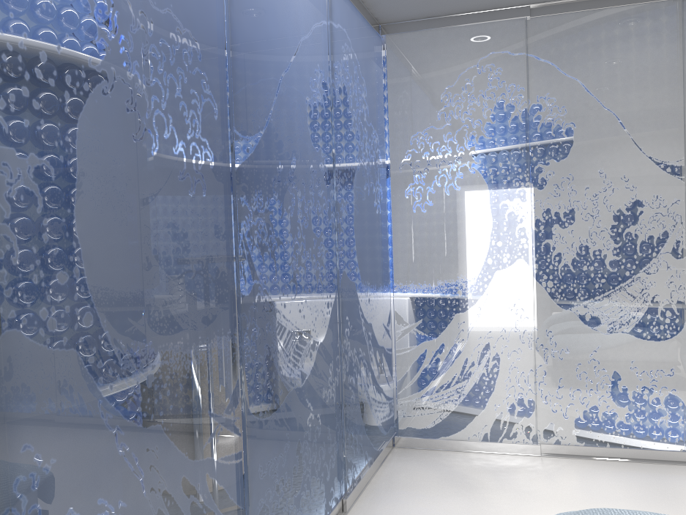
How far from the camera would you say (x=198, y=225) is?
6.68 feet

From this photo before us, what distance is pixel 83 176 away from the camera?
1536 millimetres

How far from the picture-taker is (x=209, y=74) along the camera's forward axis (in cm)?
213

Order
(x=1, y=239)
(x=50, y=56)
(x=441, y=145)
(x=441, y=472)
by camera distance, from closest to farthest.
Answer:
(x=1, y=239)
(x=50, y=56)
(x=441, y=472)
(x=441, y=145)

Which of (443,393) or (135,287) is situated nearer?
(135,287)

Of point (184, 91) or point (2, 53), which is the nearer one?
point (2, 53)

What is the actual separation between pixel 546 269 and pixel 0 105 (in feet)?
10.8

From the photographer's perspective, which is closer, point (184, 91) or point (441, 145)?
point (184, 91)

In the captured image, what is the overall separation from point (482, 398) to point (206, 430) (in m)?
2.44

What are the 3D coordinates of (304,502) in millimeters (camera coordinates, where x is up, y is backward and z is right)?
(-1051, -2774, -166)

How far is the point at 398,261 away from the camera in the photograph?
421 centimetres

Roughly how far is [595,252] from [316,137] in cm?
190

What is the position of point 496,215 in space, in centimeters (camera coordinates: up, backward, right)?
(26, -401, 95)

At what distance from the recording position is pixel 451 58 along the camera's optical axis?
4057mm

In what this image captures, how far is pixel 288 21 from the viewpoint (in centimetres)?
274

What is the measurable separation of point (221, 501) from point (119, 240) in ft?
3.22

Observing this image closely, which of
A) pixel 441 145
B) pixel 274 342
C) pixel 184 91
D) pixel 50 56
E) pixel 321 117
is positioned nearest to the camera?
pixel 50 56

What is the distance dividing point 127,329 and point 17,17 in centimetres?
77

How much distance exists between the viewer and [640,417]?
383cm

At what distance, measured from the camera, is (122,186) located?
1678 mm

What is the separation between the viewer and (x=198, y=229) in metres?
2.04

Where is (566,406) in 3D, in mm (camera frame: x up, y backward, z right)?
(-913, -3953, 1366)

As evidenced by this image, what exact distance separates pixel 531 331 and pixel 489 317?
267mm
